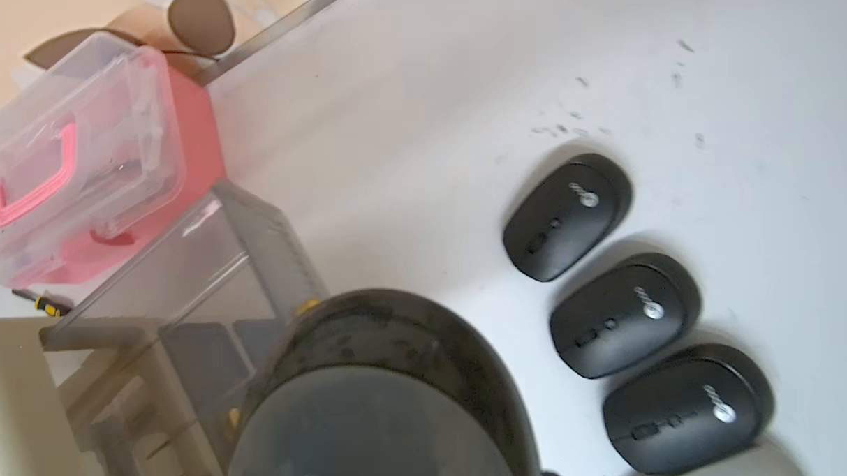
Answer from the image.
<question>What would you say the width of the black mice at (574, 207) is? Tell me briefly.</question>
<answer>Roughly 5.5 cm.</answer>
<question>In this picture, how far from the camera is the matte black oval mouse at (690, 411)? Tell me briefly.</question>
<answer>Approximately 28.8 cm.</answer>
